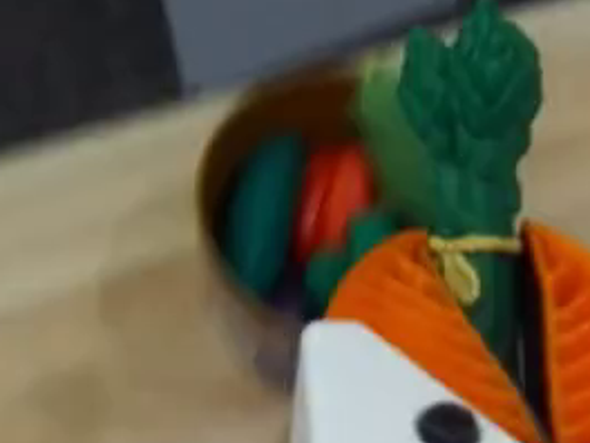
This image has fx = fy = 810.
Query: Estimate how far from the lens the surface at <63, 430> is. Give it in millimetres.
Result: around 393mm
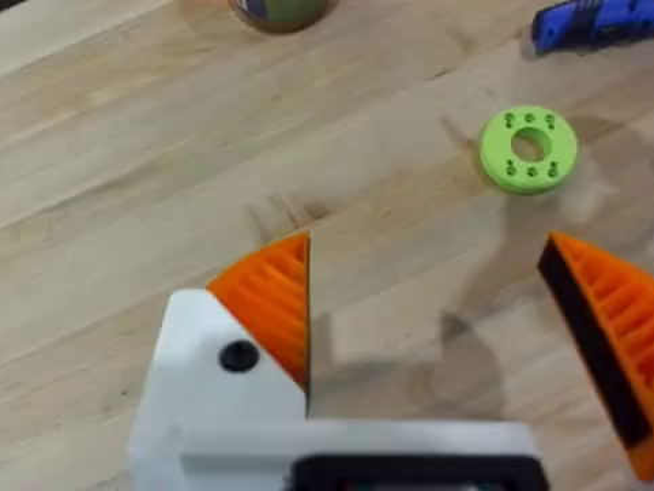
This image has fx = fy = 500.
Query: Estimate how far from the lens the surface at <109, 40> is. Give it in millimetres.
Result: around 572mm
